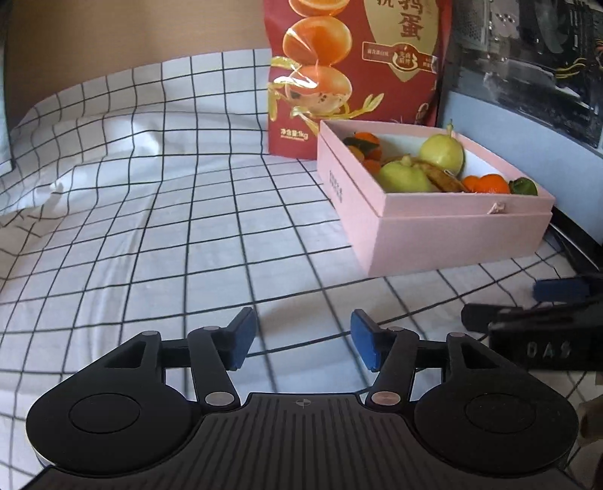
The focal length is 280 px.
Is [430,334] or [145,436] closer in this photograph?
[145,436]

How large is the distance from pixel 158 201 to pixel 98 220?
3.10 inches

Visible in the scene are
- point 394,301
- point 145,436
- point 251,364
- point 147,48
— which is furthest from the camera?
point 147,48

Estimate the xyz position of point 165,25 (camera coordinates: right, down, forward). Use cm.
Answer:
(-20.2, -32.8, 28.1)

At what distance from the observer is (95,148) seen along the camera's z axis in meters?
0.307

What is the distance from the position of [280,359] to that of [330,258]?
9.4 cm

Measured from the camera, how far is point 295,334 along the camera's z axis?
0.162 meters

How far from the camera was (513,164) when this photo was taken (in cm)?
27.4

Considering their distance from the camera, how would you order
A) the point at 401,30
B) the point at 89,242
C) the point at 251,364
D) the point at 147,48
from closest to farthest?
the point at 251,364 < the point at 89,242 < the point at 401,30 < the point at 147,48

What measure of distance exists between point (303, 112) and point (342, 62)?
0.085 metres

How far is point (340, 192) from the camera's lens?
0.241 m

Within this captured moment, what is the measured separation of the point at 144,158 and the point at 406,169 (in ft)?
1.024

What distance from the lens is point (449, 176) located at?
0.878 ft

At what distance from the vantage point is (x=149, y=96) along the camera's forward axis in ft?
1.108

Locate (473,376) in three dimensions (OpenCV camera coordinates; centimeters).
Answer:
(4.7, 3.5, 6.1)

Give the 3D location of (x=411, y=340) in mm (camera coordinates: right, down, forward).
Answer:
(38, 32, 88)

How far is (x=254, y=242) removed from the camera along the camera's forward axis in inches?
9.12

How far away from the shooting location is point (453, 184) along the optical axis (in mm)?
256

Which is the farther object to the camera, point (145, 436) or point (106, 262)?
point (106, 262)

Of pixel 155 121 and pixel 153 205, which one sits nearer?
pixel 153 205

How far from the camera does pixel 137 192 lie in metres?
0.315

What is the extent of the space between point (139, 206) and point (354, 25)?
0.339 metres

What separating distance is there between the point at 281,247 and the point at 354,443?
0.614 feet
